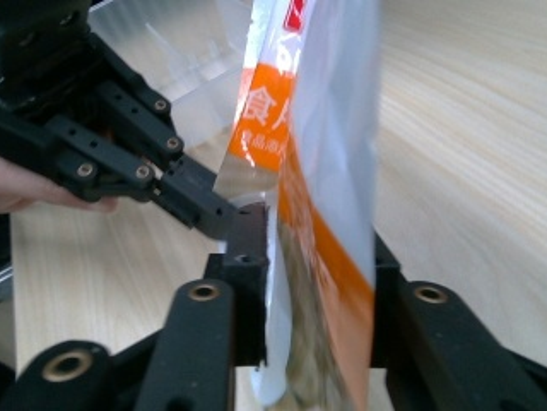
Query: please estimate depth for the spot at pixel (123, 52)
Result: 357 mm
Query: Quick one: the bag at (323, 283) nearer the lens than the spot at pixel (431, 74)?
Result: yep
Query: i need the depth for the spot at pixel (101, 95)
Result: 175 mm
